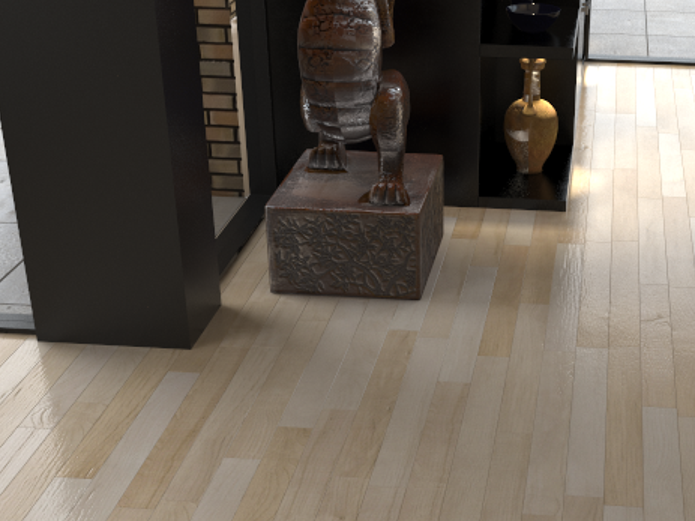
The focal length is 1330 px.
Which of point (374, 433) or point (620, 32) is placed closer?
point (374, 433)

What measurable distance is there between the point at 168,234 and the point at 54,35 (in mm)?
620

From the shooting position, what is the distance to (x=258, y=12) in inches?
206

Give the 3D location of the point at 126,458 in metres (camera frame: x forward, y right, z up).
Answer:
(3.54, -0.58, -0.52)

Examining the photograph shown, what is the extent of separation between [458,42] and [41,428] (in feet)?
7.50

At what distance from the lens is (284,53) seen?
528 cm

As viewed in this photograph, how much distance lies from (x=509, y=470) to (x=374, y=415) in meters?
0.48

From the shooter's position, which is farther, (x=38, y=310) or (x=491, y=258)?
(x=491, y=258)

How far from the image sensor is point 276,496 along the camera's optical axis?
333 cm

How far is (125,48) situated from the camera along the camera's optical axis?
152 inches

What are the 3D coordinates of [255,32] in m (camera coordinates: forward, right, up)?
(5.25, -0.33, 0.84)

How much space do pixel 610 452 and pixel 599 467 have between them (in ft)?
0.29

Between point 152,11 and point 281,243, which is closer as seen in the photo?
point 152,11

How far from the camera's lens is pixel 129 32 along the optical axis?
12.6ft

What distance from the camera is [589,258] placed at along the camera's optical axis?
480 cm

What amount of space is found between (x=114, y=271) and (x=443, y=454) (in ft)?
4.01

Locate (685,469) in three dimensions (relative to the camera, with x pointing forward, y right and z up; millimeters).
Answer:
(3374, 882, -539)

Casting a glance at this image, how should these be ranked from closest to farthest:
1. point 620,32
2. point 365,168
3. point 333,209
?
point 333,209 < point 365,168 < point 620,32

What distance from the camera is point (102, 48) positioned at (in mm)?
3872

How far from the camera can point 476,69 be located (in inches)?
203

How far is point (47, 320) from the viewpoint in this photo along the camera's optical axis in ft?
13.8

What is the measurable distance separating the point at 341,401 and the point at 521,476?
65 centimetres

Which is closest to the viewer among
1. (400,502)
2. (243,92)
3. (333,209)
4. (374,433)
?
(400,502)
